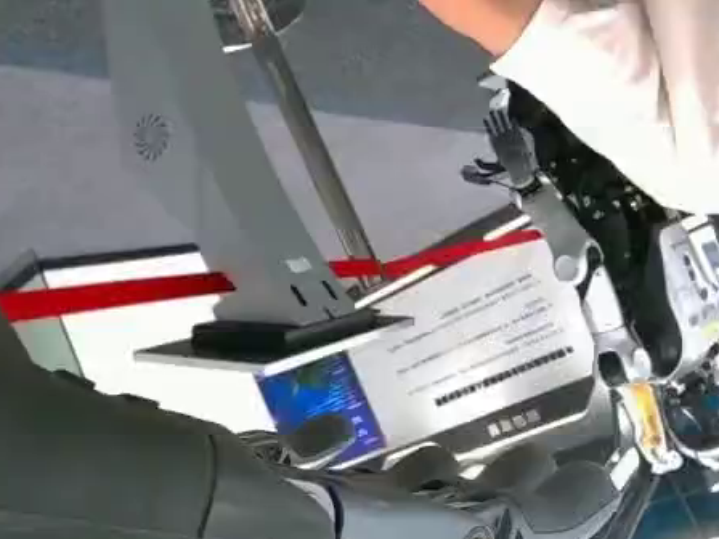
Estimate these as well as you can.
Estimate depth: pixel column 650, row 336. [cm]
Around 168.1 centimeters.
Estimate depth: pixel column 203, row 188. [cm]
Around 134.4 centimeters.
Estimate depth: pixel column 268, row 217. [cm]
Around 136.8 centimeters.
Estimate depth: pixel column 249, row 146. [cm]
Around 142.3 centimeters.
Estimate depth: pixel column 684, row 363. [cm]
Around 167.1 centimeters.
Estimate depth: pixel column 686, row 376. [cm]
Around 178.4 centimeters.
